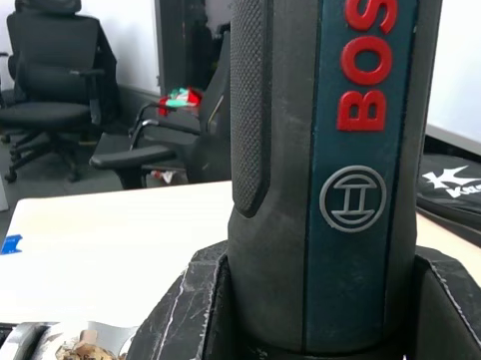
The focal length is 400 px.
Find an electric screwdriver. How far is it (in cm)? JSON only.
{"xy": [332, 46], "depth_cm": 5.8}
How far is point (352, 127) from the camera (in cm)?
6.1
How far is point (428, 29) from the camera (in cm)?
6.1
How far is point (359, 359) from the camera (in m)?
0.074
